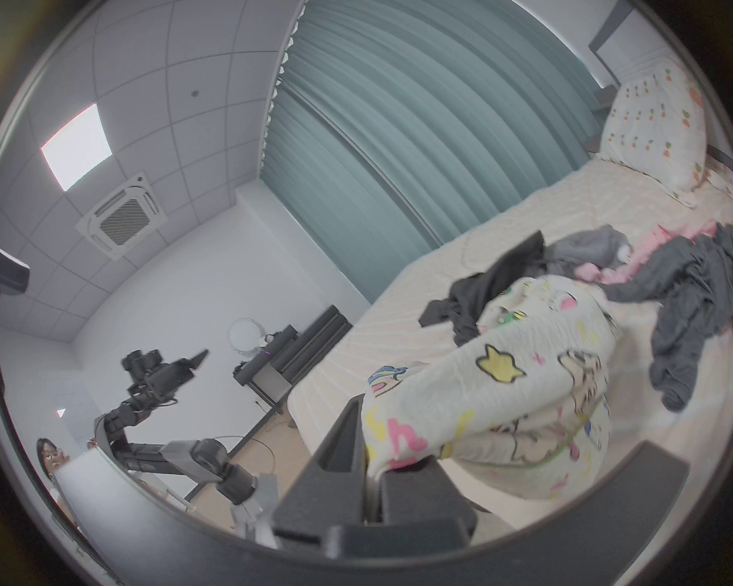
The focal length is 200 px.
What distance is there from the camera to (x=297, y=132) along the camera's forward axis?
1.765 metres

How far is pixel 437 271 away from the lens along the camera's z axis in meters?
1.047

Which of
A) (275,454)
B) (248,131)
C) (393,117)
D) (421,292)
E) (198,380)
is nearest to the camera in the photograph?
(421,292)

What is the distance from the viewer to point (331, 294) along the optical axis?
9.502 ft

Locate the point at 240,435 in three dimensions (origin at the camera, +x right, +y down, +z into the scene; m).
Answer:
(-1.746, 1.980, 2.084)

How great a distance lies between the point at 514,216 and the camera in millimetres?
806

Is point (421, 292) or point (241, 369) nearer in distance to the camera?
point (421, 292)

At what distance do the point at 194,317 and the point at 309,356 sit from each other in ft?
5.769

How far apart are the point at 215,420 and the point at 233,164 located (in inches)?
139.20

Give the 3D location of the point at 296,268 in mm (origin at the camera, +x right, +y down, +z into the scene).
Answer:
(-1043, -370, 2865)

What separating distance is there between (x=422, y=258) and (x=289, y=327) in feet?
6.158

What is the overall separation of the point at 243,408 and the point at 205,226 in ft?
9.279

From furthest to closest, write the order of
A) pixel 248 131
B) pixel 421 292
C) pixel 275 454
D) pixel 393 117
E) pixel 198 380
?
pixel 198 380 > pixel 248 131 > pixel 275 454 > pixel 393 117 > pixel 421 292

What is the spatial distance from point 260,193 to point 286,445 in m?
3.429

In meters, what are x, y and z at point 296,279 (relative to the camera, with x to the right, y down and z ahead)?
(-1.097, -0.227, 3.022)

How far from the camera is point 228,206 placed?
9.030 ft

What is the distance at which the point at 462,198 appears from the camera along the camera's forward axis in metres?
1.333

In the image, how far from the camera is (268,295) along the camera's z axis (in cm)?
277.3

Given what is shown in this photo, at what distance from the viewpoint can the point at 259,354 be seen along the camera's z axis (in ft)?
7.261

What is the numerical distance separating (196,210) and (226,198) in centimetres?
54.2

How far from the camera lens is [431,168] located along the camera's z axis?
1323mm

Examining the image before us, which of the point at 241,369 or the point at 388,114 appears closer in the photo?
the point at 388,114

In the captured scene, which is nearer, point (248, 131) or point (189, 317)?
point (248, 131)
